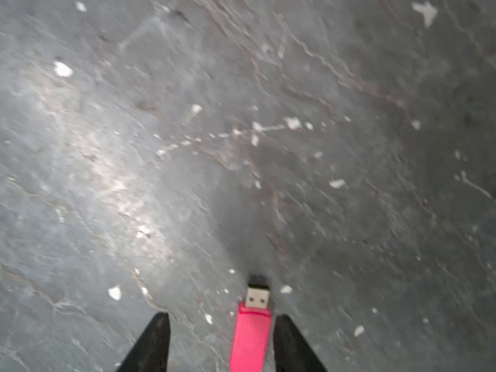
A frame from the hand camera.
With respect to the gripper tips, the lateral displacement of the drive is 1.4 centimetres to the right.
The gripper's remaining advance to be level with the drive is 3.0 centimetres.
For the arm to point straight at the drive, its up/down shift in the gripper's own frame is 5.5 centimetres down.
